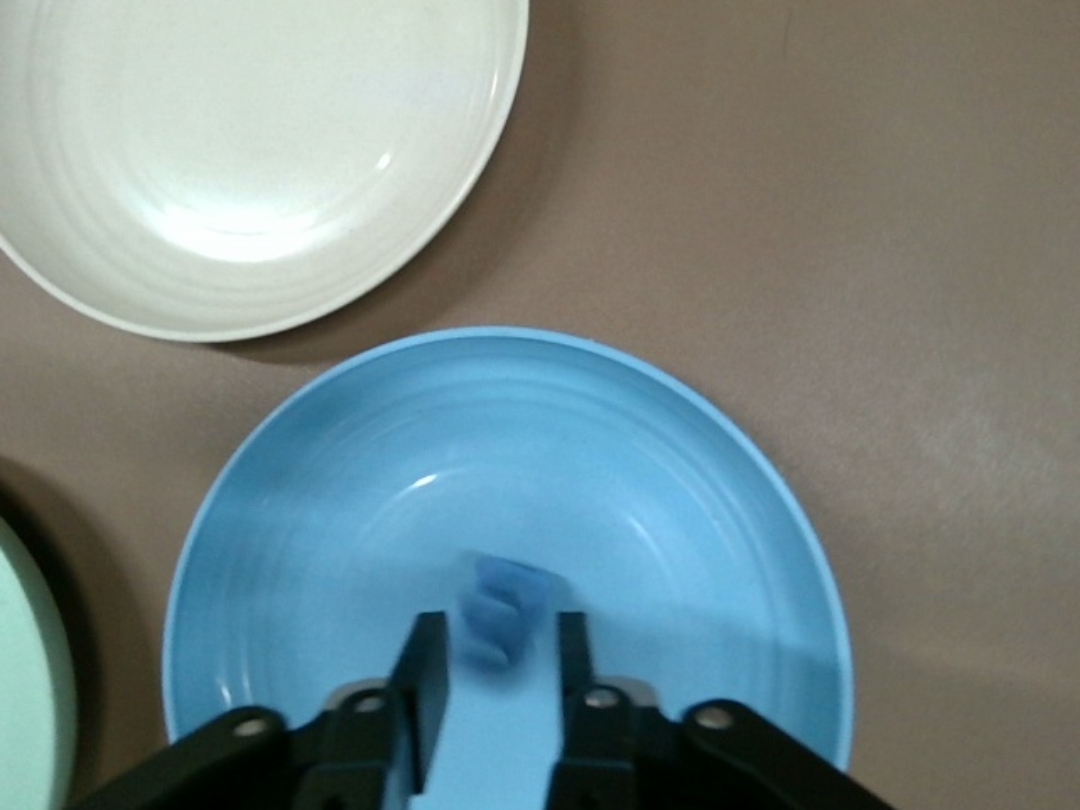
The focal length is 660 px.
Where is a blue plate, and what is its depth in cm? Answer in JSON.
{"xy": [527, 446], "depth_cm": 20.3}
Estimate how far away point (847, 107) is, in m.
0.200
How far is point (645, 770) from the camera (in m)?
0.105
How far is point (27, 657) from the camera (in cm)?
20.2
